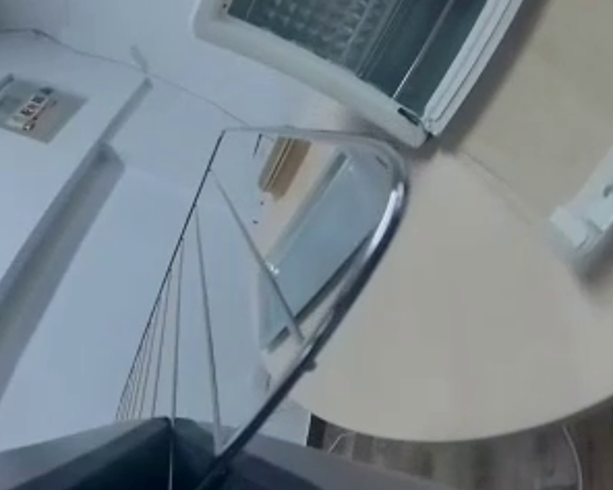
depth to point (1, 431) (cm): 58
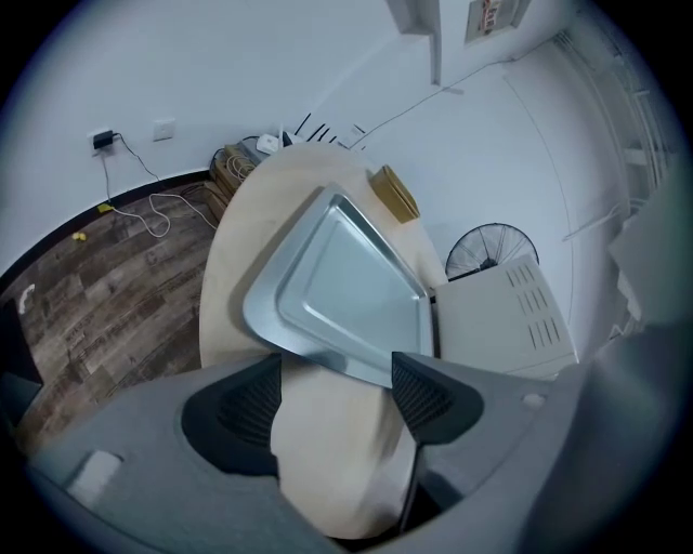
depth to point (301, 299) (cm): 14
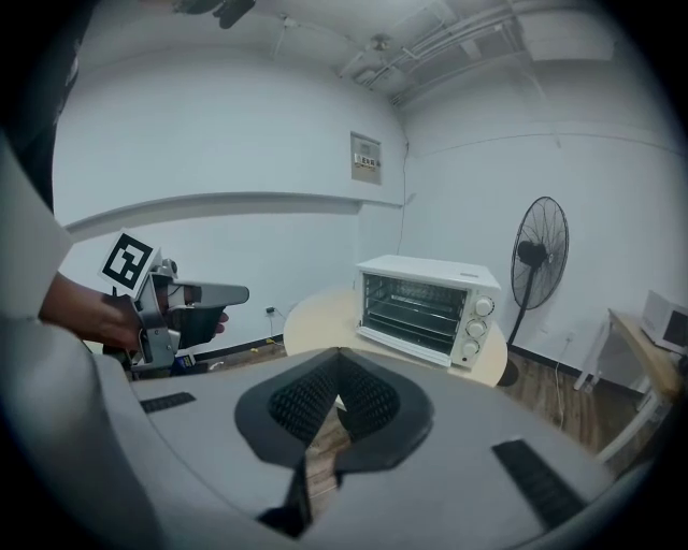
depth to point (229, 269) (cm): 124
